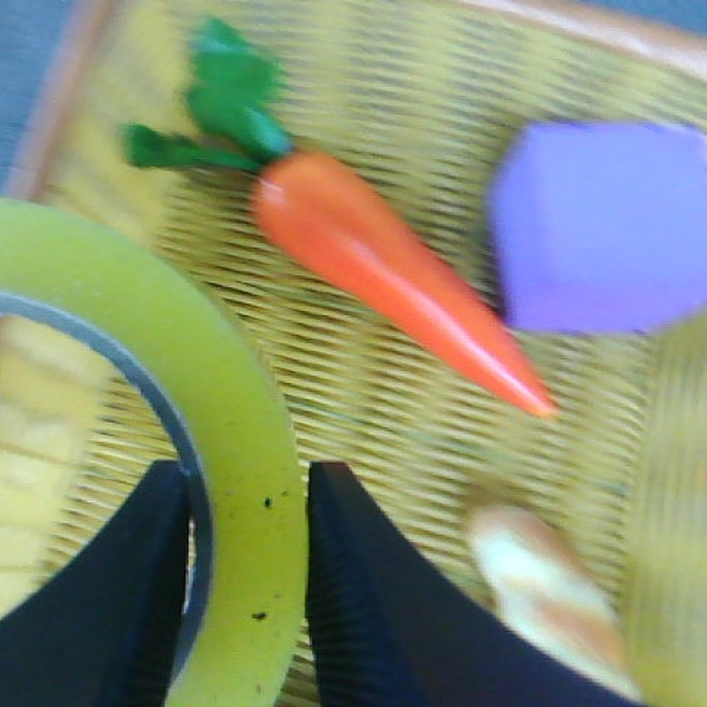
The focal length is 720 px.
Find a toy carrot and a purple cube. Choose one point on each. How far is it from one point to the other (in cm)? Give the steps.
Toy carrot: at (317, 209), depth ≈ 28.1 cm
Purple cube: at (609, 221), depth ≈ 25.6 cm
Difference across the image ≈ 10.0 cm
Depth difference = 28.1 - 25.6 = 2.5 cm
Straight-line distance = sqrt(difference across the image^2 + depth difference^2) = sqrt(10.0^2 + 2.5^2) = 10.3 cm
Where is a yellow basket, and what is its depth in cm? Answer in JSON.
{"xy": [416, 89], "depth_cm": 30.3}
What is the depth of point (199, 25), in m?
0.29
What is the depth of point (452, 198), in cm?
31.4
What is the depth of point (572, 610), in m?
0.25
